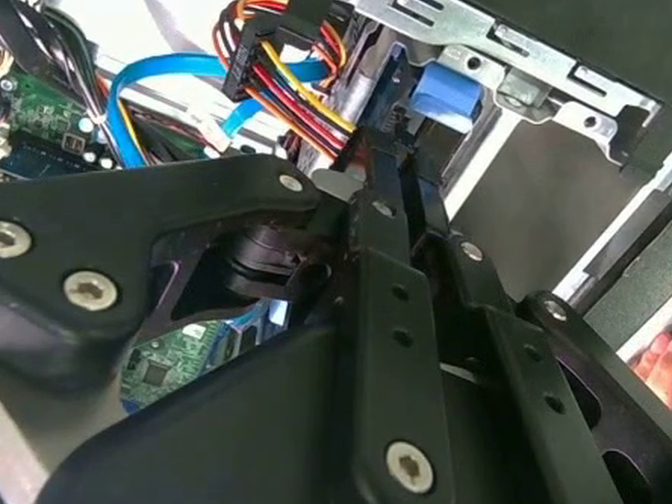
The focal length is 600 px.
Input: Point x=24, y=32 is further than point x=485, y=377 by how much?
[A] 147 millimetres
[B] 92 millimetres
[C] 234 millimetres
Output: [B] 92 millimetres
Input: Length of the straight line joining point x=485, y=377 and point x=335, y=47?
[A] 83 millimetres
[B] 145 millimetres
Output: [B] 145 millimetres
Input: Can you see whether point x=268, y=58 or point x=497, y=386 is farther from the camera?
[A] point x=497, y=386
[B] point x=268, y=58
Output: [B] point x=268, y=58
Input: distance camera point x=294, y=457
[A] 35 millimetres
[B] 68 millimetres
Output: [B] 68 millimetres
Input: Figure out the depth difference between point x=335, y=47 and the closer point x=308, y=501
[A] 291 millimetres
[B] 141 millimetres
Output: [B] 141 millimetres
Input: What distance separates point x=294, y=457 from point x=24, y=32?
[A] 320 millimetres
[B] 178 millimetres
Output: [B] 178 millimetres
